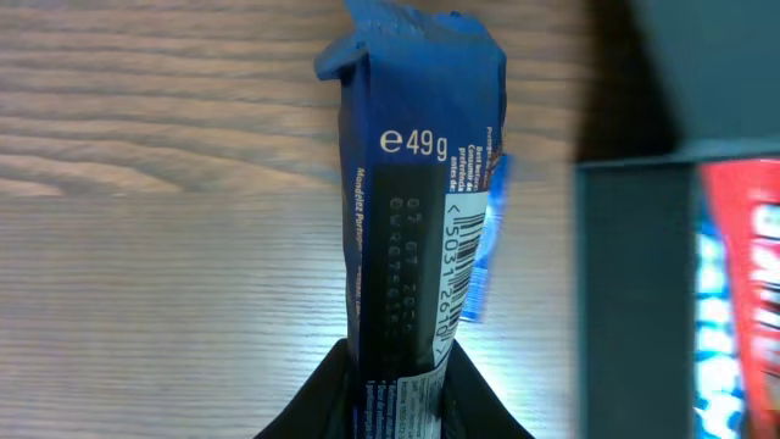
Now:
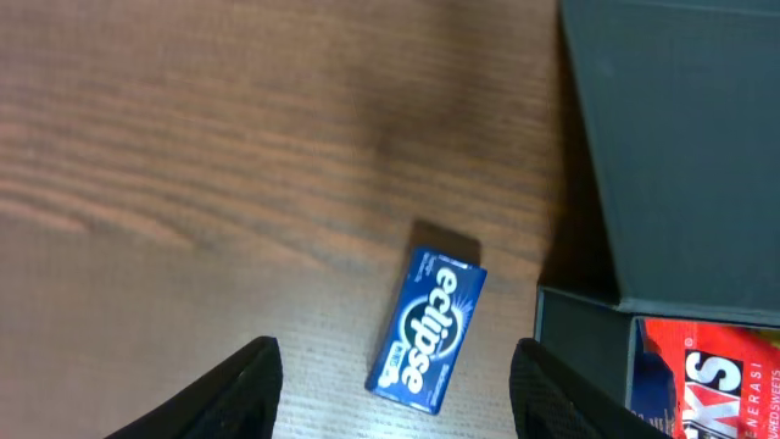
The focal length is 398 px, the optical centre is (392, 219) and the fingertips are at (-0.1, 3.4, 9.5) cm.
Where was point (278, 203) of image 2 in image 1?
[259, 124]
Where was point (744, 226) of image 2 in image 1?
out of view
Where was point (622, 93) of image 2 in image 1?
out of view
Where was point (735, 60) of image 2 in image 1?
out of view
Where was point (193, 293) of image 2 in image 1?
[191, 239]
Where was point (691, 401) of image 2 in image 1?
[763, 261]
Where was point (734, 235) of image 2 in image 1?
out of view
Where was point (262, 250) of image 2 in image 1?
[255, 180]
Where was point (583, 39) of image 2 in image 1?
out of view
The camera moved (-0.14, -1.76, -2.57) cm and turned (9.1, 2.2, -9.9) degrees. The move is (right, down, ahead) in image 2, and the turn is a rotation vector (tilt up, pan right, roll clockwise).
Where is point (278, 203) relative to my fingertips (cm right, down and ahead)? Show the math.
Same point in image 1: (259, 124)
Lens distortion: small
With the camera's turn undone = (259, 124) rotated by (-9.1, -2.2, 9.9) degrees = (259, 166)
Shift in y = 166 − 203 = -37 px
Pixels from centre = 166 − 219 = -53 px
Depth = (focal length × move down − pixels from centre × move ahead) ÷ shift = (398 × (-1.76) − (-53) × (-2.57)) ÷ (-37) = (-700.48 − 136.21) ÷ (-37) = -836.69 ÷ (-37) = 22.6 cm
Right of the camera = (x − centre x) × depth ÷ focal length = (278 − 392) × 22.6 ÷ 398 = -6.5 cm
Down from the camera = (y − centre y) × depth ÷ focal length = (203 − 219) × 22.6 ÷ 398 = -0.9 cm
Offset = (right, down, depth) − fingertips = (-6.5, -0.9, 22.6) − (-0.1, 3.4, 9.5) = (-6.4, -4.3, 13.1) cm
Would closing now pinch that exact spot? no
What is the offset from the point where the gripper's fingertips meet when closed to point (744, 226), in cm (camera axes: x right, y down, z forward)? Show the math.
Same point in image 1: out of view, so can't triangulate
Depth ≈ 16.2 cm
Right of the camera ≈ 14.5 cm
Down from the camera ≈ 0.3 cm
Offset = (right, down, depth) − fingertips = (14.5, 0.3, 16.2) − (-0.1, 3.4, 9.5) = (14.6, -3.1, 6.7) cm
Would closing now pinch that exact spot? no
